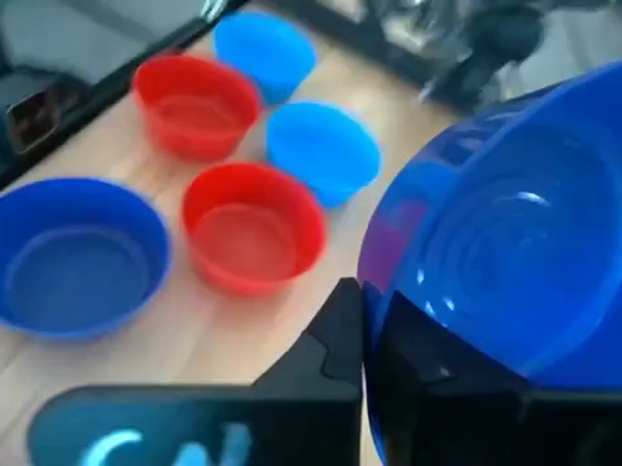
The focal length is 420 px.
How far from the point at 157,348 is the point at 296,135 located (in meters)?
0.298

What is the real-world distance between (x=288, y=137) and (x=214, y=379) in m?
0.294

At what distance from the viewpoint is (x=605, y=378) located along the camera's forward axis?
149 millimetres

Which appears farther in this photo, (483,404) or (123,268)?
(123,268)

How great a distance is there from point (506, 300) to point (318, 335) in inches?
4.40

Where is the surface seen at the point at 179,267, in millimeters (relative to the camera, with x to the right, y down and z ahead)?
(-114, 30, 364)

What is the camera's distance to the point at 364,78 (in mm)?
674

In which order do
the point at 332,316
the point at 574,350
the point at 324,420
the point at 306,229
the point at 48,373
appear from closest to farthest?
the point at 324,420, the point at 332,316, the point at 574,350, the point at 48,373, the point at 306,229

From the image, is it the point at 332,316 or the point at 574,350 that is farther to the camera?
the point at 574,350

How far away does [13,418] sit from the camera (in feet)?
0.843

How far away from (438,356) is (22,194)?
1.162ft

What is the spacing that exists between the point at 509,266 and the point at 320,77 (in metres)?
0.543

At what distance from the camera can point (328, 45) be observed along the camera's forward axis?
2.308 ft

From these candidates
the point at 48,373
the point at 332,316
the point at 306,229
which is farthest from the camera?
the point at 306,229

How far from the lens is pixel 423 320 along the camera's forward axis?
7.8cm

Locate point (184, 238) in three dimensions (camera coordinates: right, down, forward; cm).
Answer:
(-11.6, 0.5, 38.4)

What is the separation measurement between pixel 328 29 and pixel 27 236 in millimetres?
562

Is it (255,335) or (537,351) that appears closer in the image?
(537,351)

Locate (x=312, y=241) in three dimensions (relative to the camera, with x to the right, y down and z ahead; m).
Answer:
(0.002, 0.008, 0.399)

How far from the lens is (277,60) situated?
565 millimetres

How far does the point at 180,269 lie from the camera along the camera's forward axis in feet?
1.193

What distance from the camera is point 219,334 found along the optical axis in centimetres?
33.7

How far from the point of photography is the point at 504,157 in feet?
0.433
